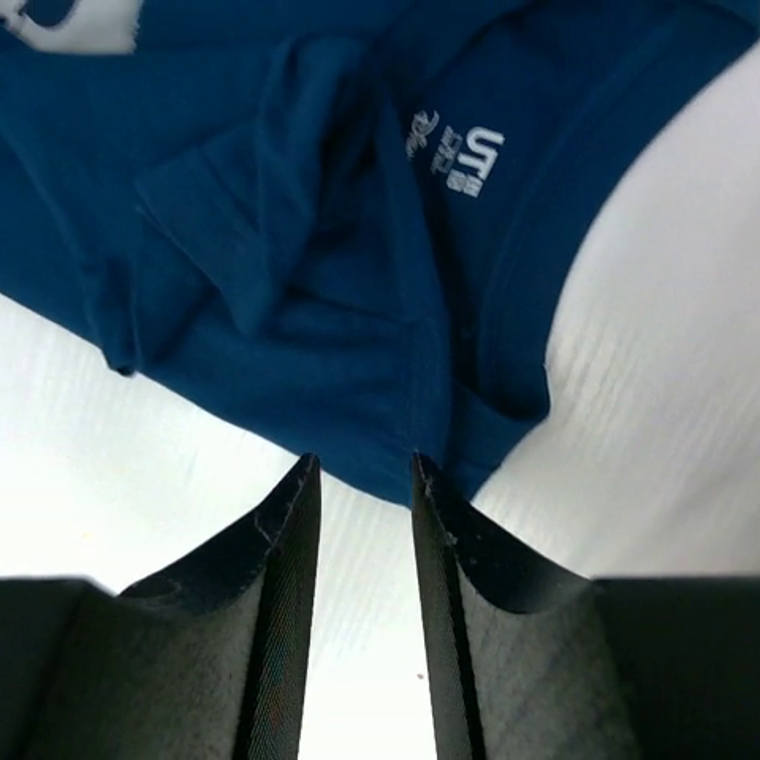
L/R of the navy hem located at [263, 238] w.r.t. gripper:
left
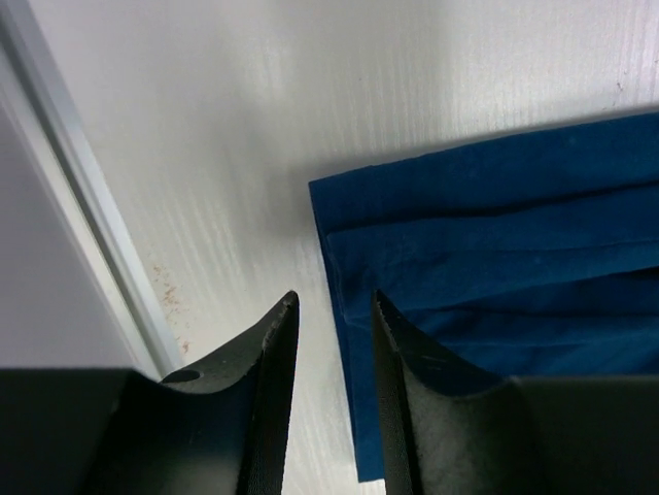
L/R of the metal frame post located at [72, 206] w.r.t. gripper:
left
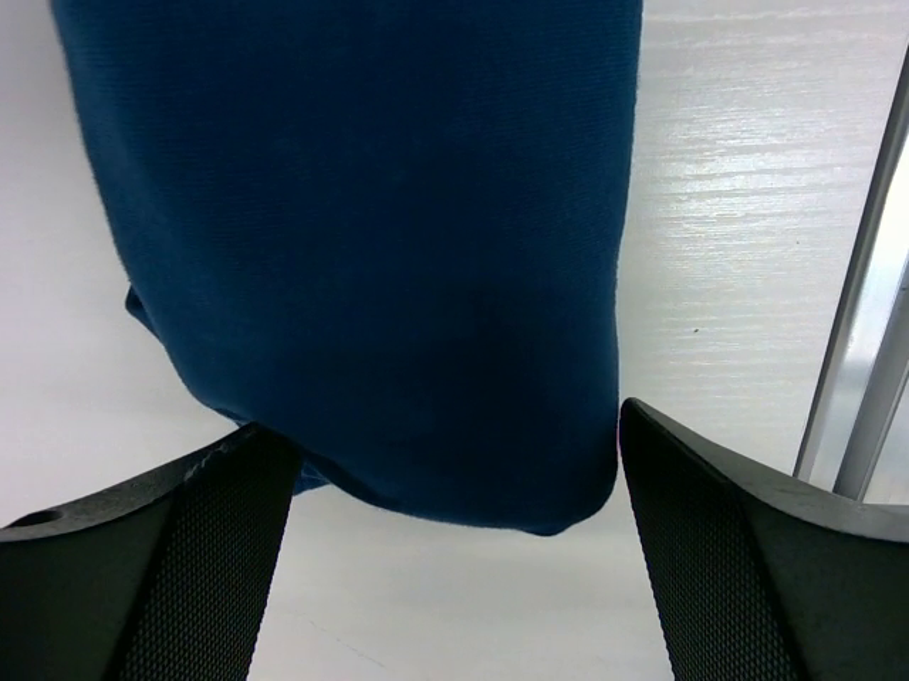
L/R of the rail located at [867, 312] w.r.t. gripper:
right
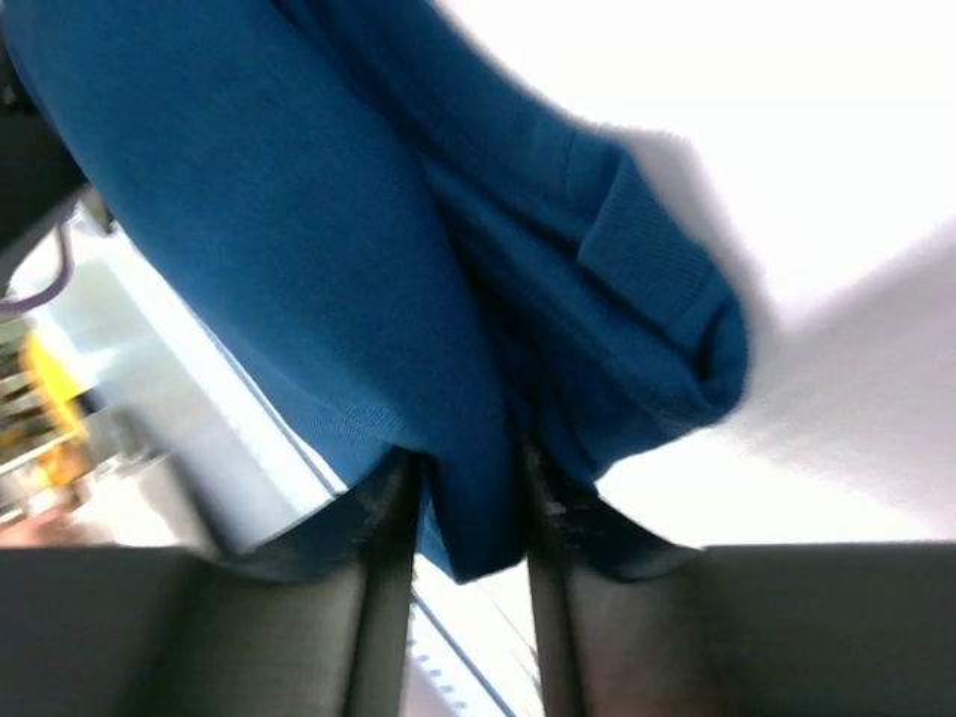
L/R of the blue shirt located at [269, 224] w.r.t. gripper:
left
